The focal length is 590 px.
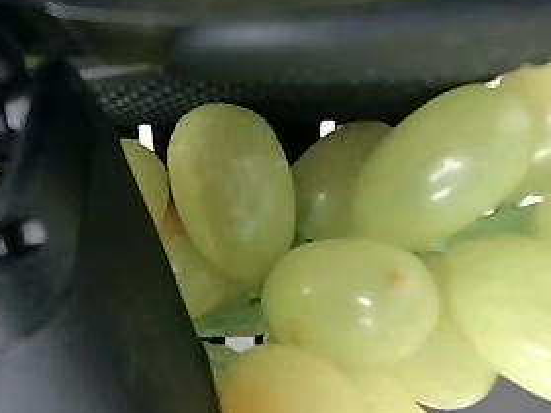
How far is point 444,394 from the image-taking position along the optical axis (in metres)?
0.114

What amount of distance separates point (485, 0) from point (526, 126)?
49mm

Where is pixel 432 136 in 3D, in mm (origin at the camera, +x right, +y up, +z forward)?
(25, 11, 101)

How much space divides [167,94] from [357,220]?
4.0 centimetres

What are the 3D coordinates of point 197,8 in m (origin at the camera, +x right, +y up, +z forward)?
(-0.008, 0.018, 0.058)

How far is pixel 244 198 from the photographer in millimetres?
99

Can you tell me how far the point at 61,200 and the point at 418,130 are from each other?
6.4 cm

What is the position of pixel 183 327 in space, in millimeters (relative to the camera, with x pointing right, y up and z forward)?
(-12, -16, 74)

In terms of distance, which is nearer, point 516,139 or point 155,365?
point 155,365

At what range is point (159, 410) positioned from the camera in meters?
0.068

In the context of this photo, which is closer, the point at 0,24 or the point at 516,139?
the point at 0,24

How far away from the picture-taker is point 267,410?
8.5 centimetres

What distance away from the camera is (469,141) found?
0.102 meters

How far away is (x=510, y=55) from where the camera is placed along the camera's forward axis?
7.2 centimetres

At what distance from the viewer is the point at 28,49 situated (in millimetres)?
61

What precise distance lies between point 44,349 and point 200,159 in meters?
0.051

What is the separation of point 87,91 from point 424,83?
0.060 metres

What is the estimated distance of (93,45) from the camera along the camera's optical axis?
0.063m

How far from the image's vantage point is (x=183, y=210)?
102 mm

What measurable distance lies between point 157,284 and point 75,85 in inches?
0.95
